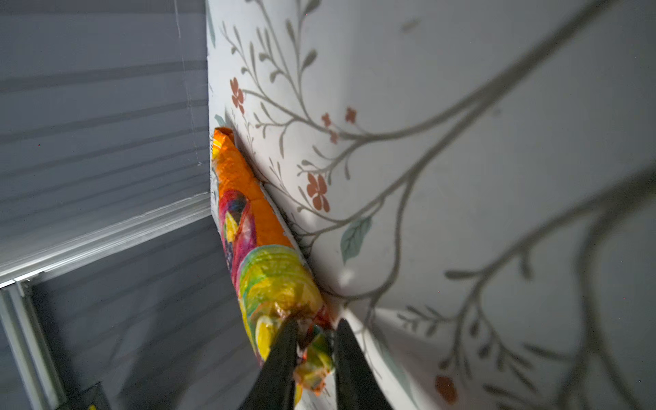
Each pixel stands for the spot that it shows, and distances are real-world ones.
> How far is it from the spot at 312,100 over to the spot at 165,326? Tell me briefly.
Around 63.0 centimetres.
> Which has more distance from the camera: the spot at 165,326 or the spot at 547,18? Tell me briefly.
It's the spot at 165,326.
> Say the depth of the spot at 168,298. Tell me briefly.
It's roughly 52.7 centimetres from the lens.
> I want to know how far the spot at 308,197 is from the camera. Tell me briefly.
About 9.3 centimetres.
> Now determine: the spot at 256,340 or the spot at 312,100, which is farther from the camera? Tell me briefly.
The spot at 256,340 lies farther out.
> Depth of the spot at 308,281 from the viewer? Tell me briefly.
Somewhere near 9.5 centimetres.
> Give an estimate of the distance between the spot at 168,298 and the spot at 308,281. Tell me briefly.
My estimate is 57.6 centimetres.
